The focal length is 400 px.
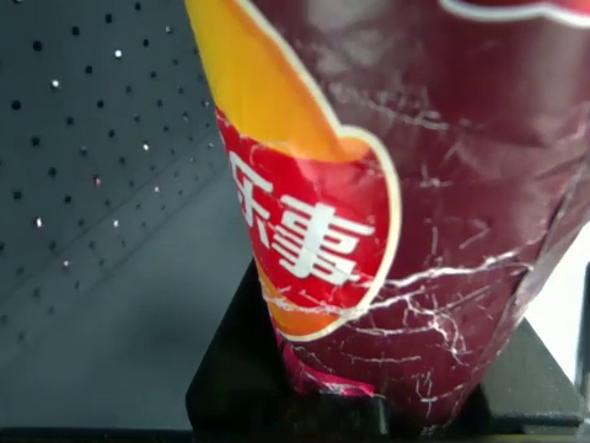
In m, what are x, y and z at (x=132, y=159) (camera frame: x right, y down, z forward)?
(-0.125, -0.048, 0.322)

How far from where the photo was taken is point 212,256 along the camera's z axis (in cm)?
37.8

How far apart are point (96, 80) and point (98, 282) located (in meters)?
0.164

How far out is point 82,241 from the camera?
310mm

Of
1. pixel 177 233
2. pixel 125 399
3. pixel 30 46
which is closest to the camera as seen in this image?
pixel 30 46

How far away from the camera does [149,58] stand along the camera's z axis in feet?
0.979

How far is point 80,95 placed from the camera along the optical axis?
26.2cm

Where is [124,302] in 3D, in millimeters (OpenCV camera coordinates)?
(-137, 66, 338)

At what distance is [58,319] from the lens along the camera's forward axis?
0.319 metres

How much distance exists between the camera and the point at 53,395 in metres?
0.288

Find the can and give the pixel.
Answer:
(451,185)

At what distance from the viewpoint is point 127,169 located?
0.322m

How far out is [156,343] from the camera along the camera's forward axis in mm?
319

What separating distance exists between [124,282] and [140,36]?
192 millimetres

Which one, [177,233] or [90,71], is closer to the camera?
[90,71]

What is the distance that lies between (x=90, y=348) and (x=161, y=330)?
1.99 inches

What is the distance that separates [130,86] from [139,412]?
8.97 inches

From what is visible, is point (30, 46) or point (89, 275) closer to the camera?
point (30, 46)
